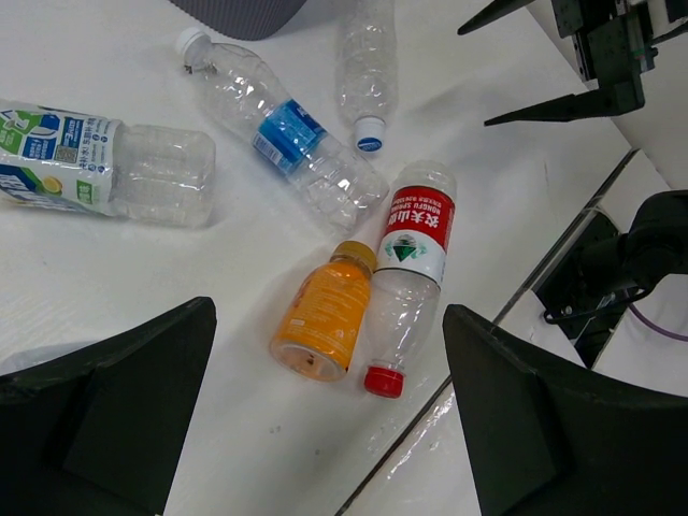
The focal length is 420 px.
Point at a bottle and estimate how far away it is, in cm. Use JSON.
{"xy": [314, 341], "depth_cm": 30.5}
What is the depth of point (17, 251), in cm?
30.0
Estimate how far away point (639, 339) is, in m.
0.55
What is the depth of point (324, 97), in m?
0.46
